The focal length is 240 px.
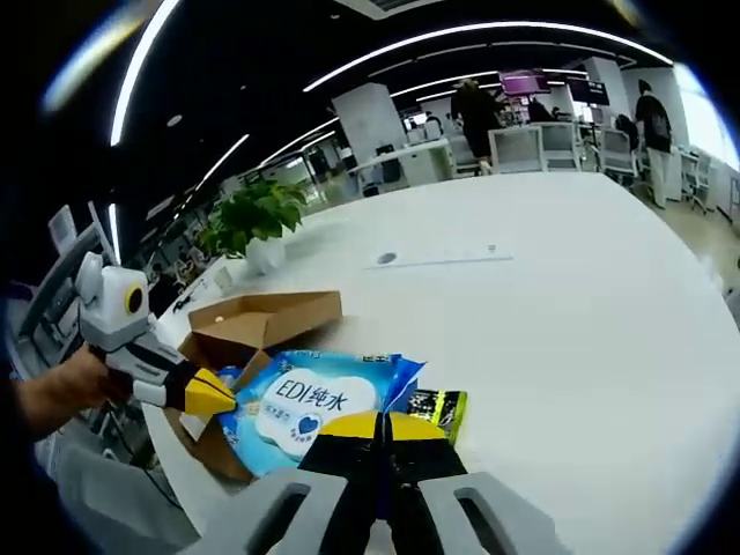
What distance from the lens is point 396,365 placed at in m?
0.153

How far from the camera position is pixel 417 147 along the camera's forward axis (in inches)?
110.26

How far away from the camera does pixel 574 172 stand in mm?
598

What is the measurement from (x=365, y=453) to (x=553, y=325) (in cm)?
26.6

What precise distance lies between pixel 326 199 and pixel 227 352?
507.6 centimetres

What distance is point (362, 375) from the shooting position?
0.163 m

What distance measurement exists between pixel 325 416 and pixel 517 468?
161 millimetres

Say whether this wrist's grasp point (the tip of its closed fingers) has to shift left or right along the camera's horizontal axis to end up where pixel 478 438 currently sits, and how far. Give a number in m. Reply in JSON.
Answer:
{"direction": "right", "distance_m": 0.075}

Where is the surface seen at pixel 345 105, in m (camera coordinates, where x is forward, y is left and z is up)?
(4.229, 0.806, 4.311)

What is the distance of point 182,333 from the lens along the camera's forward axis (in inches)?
26.59

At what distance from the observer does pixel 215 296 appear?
31.92 inches

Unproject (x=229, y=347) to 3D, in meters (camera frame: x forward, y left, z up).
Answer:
(0.306, 0.223, -0.074)

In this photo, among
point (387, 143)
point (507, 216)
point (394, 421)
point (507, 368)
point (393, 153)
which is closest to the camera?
point (394, 421)

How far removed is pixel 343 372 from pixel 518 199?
0.622 meters

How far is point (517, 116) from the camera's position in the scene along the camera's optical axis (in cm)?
200.5

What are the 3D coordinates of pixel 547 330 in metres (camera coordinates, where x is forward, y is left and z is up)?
(0.234, -0.193, -0.038)

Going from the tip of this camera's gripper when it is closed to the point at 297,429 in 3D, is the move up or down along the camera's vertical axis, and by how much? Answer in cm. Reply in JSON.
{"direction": "down", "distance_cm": 3.3}

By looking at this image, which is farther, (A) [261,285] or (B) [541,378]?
(A) [261,285]

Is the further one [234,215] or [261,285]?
[261,285]

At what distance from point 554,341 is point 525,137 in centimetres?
187.9

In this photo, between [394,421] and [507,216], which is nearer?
[394,421]

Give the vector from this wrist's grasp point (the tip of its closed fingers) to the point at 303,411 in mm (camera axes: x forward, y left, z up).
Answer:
(24, 65, -24)

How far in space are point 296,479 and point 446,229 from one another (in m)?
0.544

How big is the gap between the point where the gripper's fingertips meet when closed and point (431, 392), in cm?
12.3

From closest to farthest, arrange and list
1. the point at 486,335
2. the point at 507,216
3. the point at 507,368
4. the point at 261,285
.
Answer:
the point at 507,368
the point at 486,335
the point at 507,216
the point at 261,285

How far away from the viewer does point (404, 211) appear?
73.0 cm

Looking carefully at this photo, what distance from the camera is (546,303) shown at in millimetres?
264
